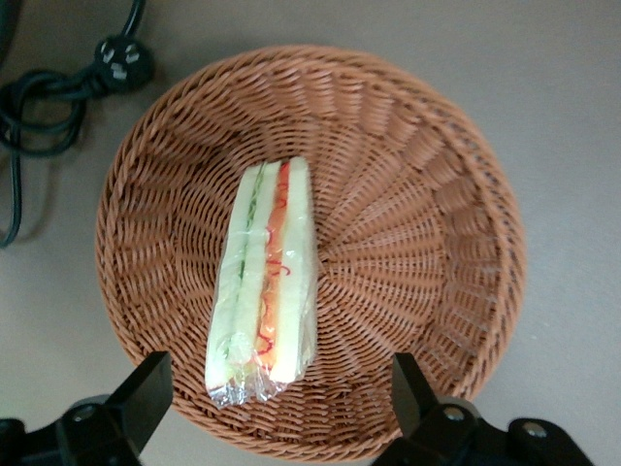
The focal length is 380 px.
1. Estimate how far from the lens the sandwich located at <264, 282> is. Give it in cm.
21.7
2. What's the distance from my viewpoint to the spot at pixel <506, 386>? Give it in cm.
31.1
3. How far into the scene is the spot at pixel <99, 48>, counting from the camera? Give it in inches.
10.3
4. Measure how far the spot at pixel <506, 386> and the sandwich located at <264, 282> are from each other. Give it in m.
0.233
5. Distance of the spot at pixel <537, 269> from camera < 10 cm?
No
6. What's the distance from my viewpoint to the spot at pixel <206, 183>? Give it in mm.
292
